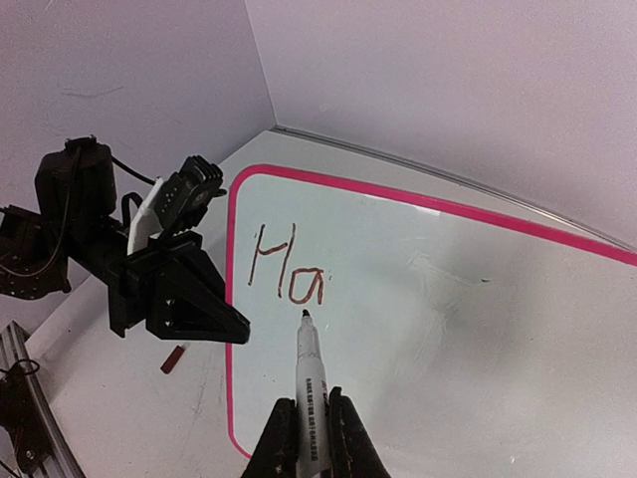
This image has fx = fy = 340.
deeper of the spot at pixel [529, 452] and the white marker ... The spot at pixel [529, 452]
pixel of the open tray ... Not in this picture
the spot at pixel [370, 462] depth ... 0.061 m
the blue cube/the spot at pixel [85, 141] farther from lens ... Blue cube not visible
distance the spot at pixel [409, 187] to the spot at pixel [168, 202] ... 0.447 m
